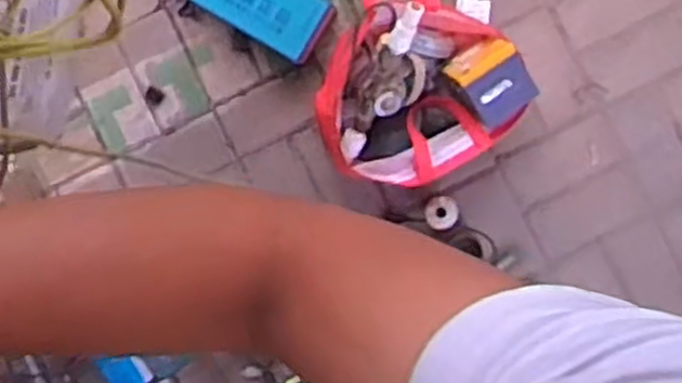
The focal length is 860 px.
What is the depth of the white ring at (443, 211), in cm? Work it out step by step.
Edges: (423, 213), (460, 213)
True span ≈ 6.2 cm
Span in the image = 460 − 423 = 37 px
Depth = focal length × true span / span in the image = 860 × 6.2 / 37 = 144.1 cm
